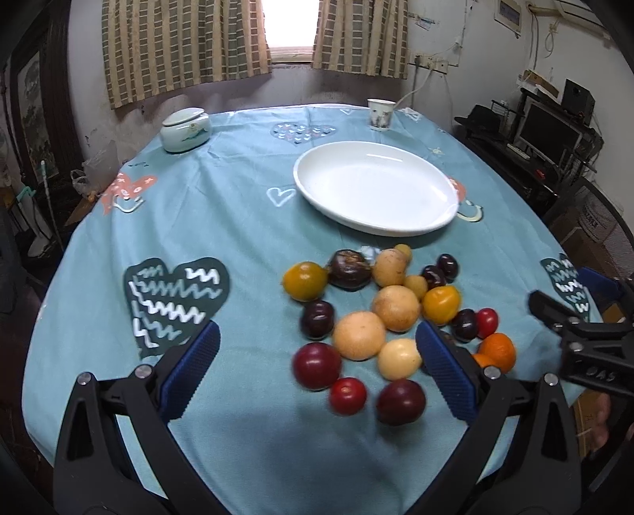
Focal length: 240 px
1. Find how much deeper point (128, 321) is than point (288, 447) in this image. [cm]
Approx. 5.9 cm.
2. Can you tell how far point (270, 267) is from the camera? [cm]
Approx. 26.5 cm.
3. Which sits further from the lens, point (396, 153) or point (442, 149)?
Point (442, 149).
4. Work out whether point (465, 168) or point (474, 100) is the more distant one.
Point (474, 100).
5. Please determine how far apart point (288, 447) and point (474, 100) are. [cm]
Approx. 172.5 cm.
